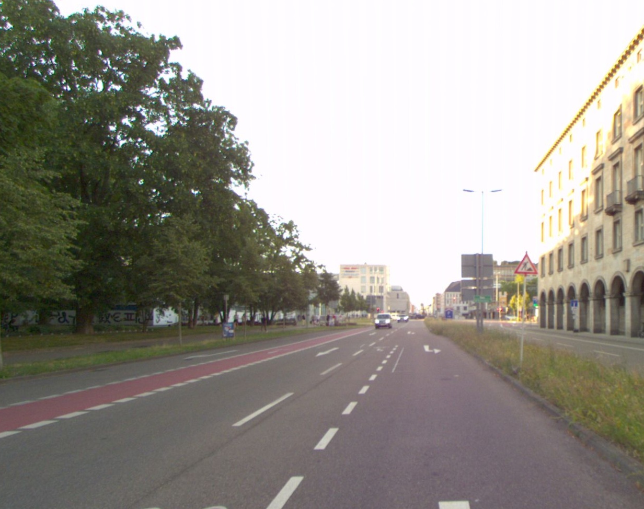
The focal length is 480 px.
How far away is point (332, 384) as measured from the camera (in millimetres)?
11596

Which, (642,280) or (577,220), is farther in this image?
(577,220)

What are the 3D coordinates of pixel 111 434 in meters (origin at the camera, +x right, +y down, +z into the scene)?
(-3.06, 2.72, 7.58)

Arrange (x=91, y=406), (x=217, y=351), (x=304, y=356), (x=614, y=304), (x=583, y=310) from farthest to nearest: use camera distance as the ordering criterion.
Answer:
(x=583, y=310), (x=614, y=304), (x=217, y=351), (x=304, y=356), (x=91, y=406)

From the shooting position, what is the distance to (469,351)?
1733 cm

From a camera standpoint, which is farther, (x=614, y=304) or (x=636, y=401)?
(x=614, y=304)

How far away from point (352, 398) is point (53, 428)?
16.1ft

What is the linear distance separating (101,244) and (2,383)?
50.5ft

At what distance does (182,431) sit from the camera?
7440mm

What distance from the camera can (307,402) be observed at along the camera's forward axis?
365 inches

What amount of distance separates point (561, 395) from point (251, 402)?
6080mm

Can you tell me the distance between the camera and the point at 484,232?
26.5 m

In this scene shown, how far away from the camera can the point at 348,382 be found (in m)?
11.9

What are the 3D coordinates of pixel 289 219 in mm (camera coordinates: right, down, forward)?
(-3452, -4194, 65538)

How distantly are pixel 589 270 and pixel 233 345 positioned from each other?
2988cm

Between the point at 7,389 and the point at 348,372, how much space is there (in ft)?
28.7

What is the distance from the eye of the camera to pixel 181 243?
1060 inches

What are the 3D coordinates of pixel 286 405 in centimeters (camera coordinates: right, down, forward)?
(-63, 290, 911)

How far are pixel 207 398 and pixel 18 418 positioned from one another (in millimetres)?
3123

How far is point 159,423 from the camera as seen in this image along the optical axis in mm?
8177

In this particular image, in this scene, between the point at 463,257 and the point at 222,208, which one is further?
the point at 222,208

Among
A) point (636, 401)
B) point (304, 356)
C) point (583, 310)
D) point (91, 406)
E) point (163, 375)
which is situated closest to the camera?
point (636, 401)

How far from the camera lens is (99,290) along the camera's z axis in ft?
97.5
